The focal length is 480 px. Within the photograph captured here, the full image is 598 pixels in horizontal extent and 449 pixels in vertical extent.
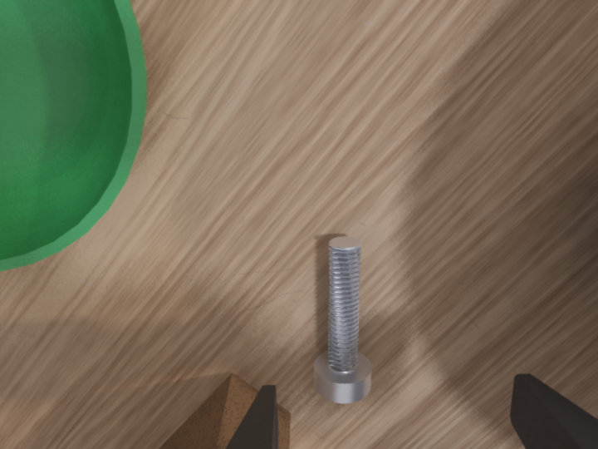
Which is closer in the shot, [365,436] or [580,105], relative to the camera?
[580,105]

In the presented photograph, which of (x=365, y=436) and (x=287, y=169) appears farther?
(x=365, y=436)

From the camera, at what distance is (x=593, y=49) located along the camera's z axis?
135 mm

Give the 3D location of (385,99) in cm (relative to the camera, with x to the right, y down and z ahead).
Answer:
(2.5, -3.6, 14.0)

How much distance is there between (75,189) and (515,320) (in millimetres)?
146

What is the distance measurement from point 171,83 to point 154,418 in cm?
12.1

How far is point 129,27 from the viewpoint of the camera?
0.106 meters

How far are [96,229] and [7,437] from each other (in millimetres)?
96

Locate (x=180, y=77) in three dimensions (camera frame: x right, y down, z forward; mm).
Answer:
(-34, -42, 138)

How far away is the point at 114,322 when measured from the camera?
0.543ft

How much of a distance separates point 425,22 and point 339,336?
0.313 feet

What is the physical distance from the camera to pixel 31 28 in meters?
0.130

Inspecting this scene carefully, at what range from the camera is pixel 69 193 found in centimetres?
13.6

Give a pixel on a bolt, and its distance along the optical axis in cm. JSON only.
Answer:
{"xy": [343, 360], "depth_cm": 15.3}

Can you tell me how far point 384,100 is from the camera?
0.140 meters

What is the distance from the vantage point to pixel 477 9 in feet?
0.432

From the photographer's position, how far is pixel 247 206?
15.1cm

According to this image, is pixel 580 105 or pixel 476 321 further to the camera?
pixel 476 321
